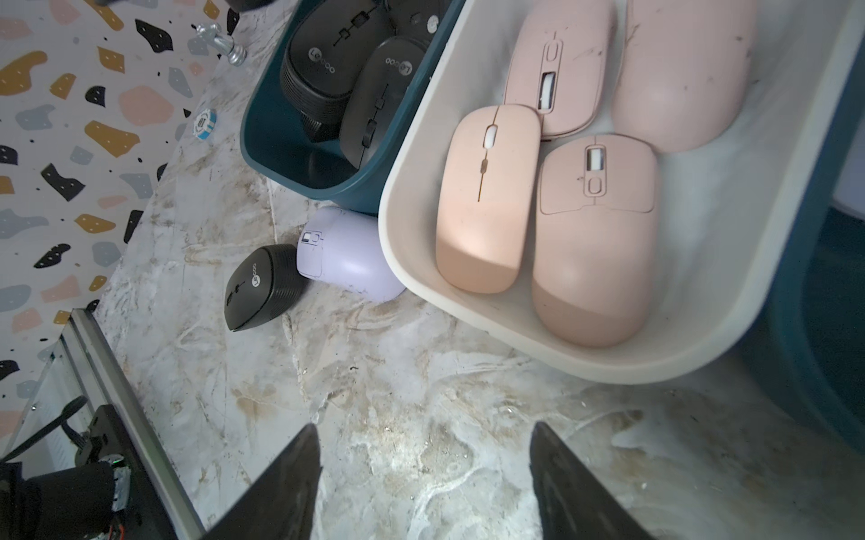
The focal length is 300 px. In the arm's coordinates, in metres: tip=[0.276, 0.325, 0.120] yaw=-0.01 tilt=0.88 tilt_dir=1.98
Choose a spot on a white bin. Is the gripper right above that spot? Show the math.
White bin: pixel (608, 369)
Spot straight below the gripper: (500, 410)
Gap right in the picture ≈ 0.055 m
Gap up in the picture ≈ 0.021 m
Picture right, in the arm's axes = (cos(yaw), sin(yaw)) = (cos(-0.01), sin(-0.01)) = (1.000, -0.010)
Picture up, in the arm's axes = (-sin(yaw), cos(yaw)) = (0.010, 1.000)
Move = gap right × picture right + gap up × picture up = 0.055 × (1.000, -0.010) + 0.021 × (0.010, 1.000) = (0.055, 0.020) m
Target = tip + move = (0.276, 0.325) + (0.055, 0.020) = (0.331, 0.345) m
Length of the move = √(0.055² + 0.020²) = 0.059 m
Lined up (within 0.02 m)? 0.059 ≥ 0.02, so no
